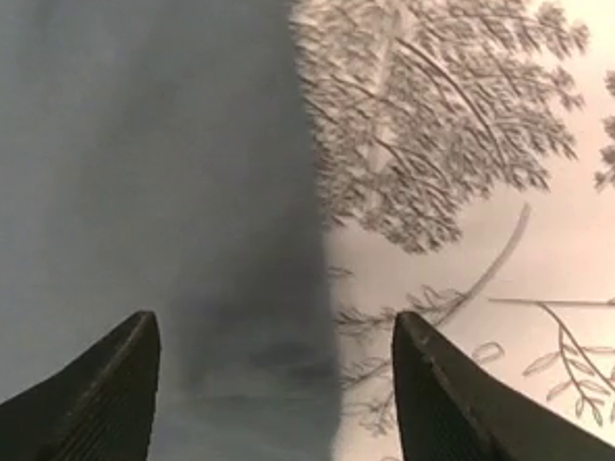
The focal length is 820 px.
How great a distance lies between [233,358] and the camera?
179mm

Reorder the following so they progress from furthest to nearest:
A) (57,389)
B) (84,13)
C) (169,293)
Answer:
(169,293) → (84,13) → (57,389)

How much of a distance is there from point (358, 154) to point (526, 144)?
3.1 centimetres

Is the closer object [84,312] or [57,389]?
[57,389]

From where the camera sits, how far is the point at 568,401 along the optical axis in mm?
180

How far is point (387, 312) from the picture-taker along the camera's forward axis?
0.565 feet

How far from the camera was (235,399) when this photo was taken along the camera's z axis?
0.184 m

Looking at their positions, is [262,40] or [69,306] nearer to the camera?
[262,40]

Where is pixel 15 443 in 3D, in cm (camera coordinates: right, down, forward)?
(-3.1, 2.3, 8.5)

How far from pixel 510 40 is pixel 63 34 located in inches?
3.16

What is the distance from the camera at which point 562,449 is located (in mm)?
86

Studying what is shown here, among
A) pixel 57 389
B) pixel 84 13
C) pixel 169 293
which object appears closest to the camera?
pixel 57 389

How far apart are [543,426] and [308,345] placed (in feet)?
0.289

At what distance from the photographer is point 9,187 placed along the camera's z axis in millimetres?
162

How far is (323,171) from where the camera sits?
6.21 inches

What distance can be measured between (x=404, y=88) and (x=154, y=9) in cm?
4.7

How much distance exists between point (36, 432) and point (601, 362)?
0.415 feet

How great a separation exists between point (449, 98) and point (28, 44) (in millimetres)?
78

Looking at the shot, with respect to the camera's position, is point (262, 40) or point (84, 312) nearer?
point (262, 40)

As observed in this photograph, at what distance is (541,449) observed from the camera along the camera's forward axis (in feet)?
0.282

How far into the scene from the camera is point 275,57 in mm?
148

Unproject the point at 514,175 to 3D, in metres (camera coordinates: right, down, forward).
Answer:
(0.039, -0.010, 0.156)

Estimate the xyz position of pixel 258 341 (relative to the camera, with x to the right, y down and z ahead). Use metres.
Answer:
(-0.011, 0.024, 0.177)
